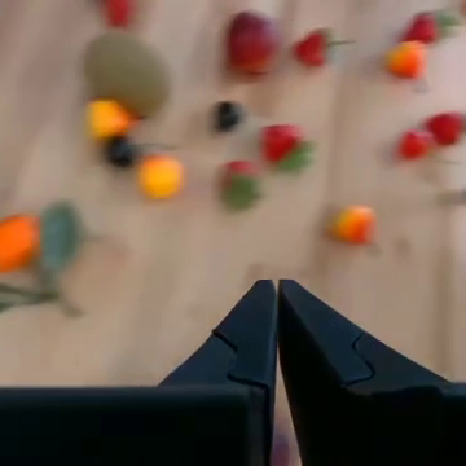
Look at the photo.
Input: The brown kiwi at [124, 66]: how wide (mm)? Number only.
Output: 64
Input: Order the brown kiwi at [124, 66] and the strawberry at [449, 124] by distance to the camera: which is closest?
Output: brown kiwi
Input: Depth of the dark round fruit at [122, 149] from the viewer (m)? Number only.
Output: 0.311
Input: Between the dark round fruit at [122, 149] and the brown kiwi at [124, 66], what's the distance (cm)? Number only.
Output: 5.9
